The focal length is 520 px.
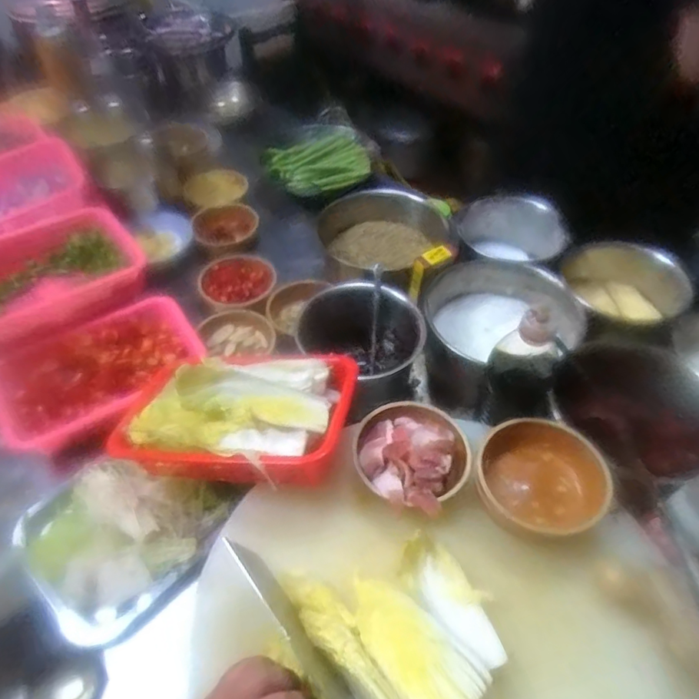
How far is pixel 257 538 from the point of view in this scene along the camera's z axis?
1.644ft

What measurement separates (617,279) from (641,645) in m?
0.495

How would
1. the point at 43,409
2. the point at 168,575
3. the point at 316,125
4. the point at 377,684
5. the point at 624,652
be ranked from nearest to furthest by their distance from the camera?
the point at 377,684 → the point at 624,652 → the point at 168,575 → the point at 43,409 → the point at 316,125

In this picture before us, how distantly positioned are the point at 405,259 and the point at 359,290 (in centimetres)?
19.1

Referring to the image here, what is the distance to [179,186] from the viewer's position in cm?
96.4

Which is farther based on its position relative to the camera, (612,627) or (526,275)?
(526,275)

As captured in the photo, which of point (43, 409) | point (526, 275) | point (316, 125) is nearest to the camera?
point (43, 409)

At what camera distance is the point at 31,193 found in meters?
0.814

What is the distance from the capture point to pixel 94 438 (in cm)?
59.8

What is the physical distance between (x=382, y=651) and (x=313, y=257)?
622 millimetres

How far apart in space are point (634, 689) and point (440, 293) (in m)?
0.496

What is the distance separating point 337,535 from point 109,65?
1.266 meters

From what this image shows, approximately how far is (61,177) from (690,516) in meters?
0.946

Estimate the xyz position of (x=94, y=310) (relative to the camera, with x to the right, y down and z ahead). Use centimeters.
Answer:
(-34.9, -5.3, 69.5)

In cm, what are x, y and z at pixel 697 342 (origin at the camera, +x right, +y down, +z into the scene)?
(43.5, -0.9, 67.9)

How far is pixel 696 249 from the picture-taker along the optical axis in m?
1.403

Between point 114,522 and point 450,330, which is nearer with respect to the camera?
point 114,522

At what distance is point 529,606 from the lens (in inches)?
17.92

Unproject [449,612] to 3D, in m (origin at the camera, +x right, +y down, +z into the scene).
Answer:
(0.084, 0.221, 0.435)

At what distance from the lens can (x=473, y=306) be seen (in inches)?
29.30

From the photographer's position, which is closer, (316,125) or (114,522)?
(114,522)

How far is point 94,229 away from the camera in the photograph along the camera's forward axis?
745 millimetres

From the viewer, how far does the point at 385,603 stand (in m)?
0.427
